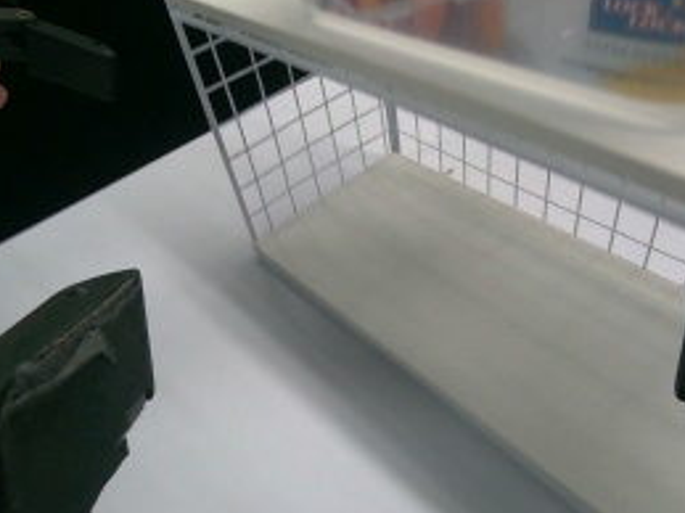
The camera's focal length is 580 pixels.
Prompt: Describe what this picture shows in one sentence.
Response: A small shelf with wire grid sides stands on a white surface, with some blurry printed packaging on its top level and dark gripper parts at the edges of the view.

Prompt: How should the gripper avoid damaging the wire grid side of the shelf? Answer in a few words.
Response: Avoid pushing or snagging the wires.

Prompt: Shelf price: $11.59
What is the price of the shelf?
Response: $11.59

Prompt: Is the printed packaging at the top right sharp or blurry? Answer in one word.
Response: Blurry

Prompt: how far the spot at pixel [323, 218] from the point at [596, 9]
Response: 0.315 m

